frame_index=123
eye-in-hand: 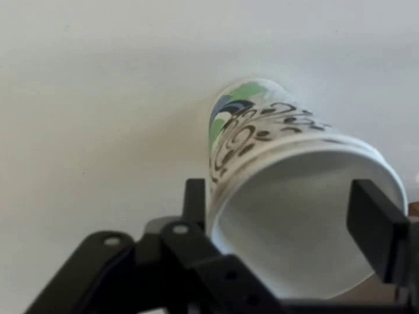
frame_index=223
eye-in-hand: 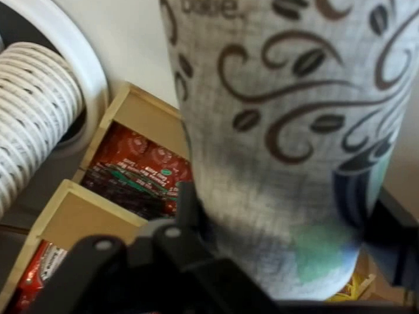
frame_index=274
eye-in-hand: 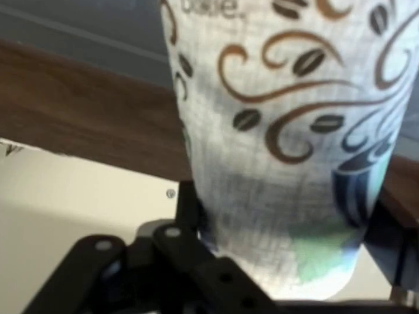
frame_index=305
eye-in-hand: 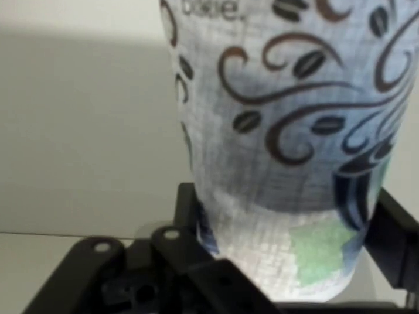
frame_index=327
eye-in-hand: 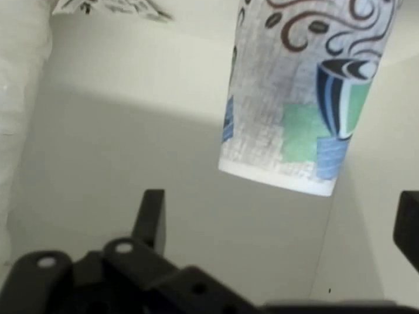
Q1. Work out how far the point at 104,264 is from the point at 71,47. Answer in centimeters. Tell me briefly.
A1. Looks like 38.3 centimetres.

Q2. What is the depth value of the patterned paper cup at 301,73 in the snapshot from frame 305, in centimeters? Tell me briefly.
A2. Looks like 9.0 centimetres.

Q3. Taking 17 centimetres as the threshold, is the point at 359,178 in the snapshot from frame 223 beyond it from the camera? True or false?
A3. false

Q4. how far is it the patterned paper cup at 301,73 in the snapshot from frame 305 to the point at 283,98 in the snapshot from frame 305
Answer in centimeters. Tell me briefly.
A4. Straight line: 0.7 centimetres.

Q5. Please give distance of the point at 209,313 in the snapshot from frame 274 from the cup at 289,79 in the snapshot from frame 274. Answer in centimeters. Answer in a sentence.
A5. The distance is about 5.2 centimetres.

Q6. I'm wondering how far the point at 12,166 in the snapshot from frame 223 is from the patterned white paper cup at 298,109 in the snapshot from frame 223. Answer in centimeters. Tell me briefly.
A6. About 29.3 centimetres, straight-line.

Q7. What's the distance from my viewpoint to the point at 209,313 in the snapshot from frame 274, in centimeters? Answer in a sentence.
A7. It's roughly 8.8 centimetres from the lens.

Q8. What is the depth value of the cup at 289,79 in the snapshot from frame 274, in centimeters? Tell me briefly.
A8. Roughly 9.4 centimetres.

